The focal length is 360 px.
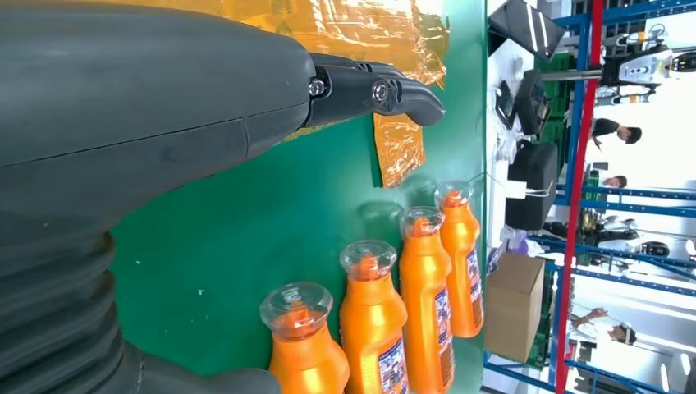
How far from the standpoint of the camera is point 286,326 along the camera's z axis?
283 mm
